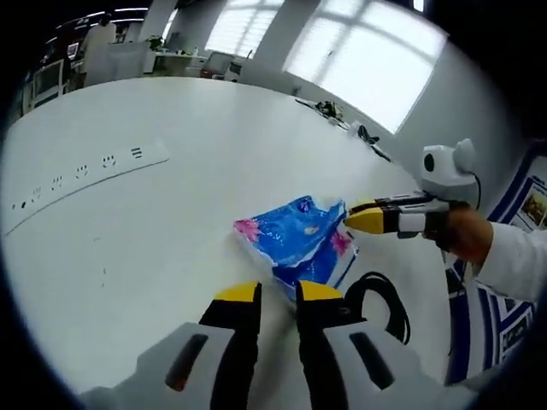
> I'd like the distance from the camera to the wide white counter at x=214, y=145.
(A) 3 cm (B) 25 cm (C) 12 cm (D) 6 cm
B
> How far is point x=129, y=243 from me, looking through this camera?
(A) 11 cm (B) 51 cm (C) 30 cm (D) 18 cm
A
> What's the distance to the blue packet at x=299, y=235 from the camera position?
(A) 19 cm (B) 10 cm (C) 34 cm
A
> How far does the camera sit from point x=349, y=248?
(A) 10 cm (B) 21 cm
B
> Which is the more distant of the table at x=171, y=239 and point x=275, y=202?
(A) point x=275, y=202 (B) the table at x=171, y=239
A
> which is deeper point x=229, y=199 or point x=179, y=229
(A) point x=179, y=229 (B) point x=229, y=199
B
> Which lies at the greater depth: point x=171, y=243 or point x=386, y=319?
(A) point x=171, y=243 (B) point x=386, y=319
B
